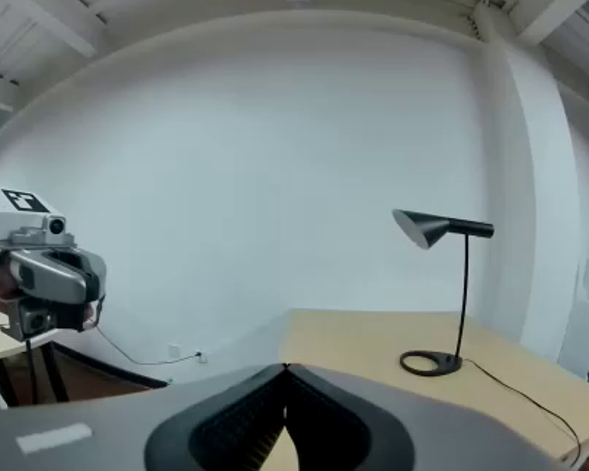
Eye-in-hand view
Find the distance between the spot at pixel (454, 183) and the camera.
41.5 inches
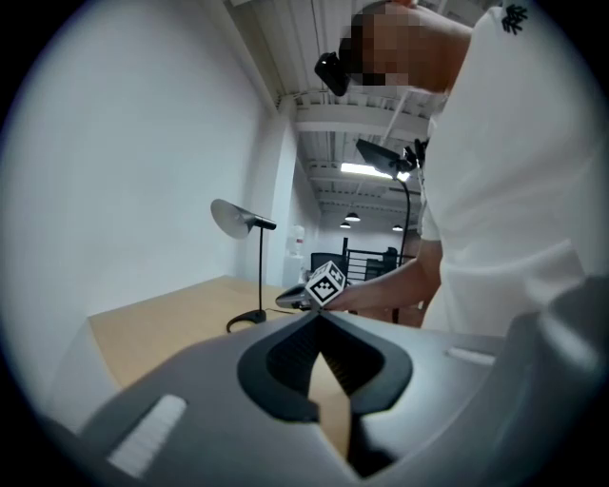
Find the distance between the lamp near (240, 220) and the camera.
15.7 inches
